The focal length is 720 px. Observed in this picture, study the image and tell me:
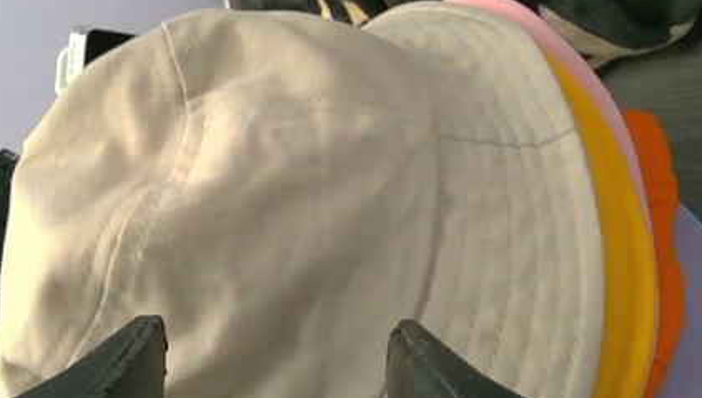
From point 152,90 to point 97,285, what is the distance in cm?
6.7

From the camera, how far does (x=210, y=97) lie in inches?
9.06

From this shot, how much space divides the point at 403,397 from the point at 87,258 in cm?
12.1

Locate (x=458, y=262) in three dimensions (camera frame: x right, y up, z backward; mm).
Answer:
(32, -20, -222)

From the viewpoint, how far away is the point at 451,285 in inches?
8.67

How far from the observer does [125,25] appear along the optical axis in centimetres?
85.6

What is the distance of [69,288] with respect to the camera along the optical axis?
0.207 metres

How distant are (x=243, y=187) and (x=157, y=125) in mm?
39

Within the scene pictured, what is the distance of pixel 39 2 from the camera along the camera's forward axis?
824 mm

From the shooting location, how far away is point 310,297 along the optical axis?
0.215 metres

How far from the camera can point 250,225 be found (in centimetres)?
21.2

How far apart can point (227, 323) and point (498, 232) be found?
87 millimetres

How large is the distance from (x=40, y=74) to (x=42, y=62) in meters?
0.014

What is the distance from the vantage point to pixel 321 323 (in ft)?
0.710

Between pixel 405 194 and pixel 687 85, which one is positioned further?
pixel 687 85

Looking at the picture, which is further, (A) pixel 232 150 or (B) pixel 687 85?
(B) pixel 687 85

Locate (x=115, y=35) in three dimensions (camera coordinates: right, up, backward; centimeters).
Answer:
(-15.1, 10.4, -45.4)

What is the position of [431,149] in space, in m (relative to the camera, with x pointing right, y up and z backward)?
(0.025, 0.015, -0.230)

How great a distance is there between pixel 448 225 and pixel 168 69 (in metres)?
0.103

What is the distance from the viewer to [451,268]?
0.728 feet
